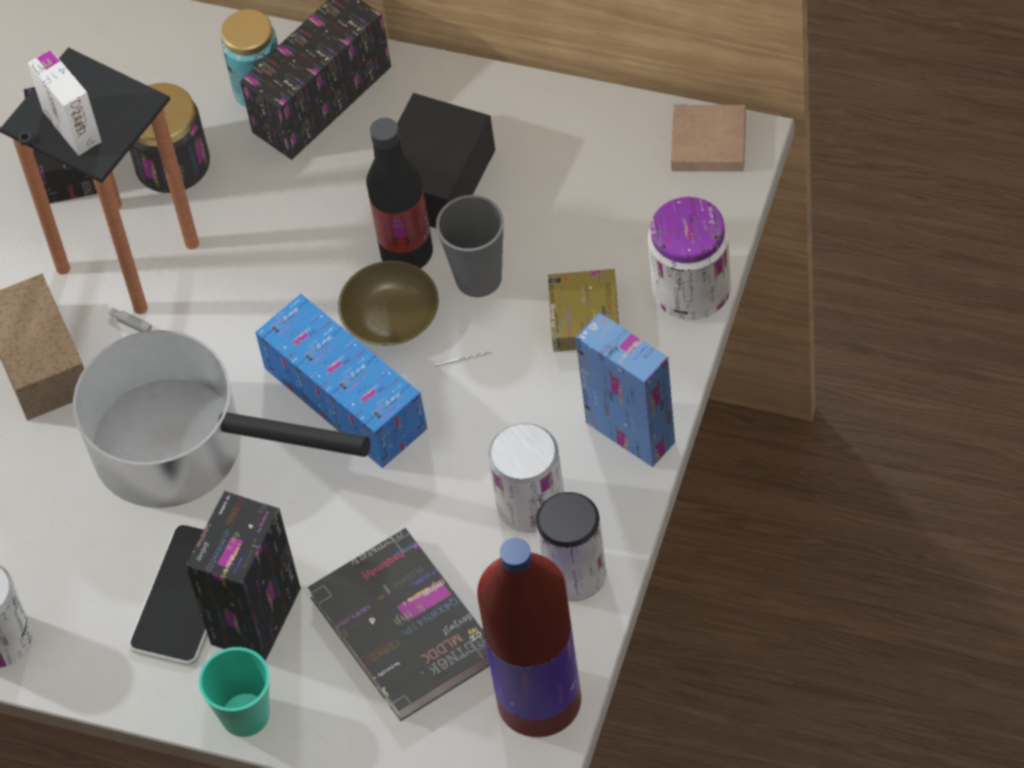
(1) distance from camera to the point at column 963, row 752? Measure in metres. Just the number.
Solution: 4.46
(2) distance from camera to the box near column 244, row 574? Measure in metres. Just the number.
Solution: 3.71
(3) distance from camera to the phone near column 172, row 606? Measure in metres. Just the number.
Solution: 3.88
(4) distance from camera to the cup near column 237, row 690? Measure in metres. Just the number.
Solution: 3.82
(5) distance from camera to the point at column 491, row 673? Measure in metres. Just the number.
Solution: 3.72
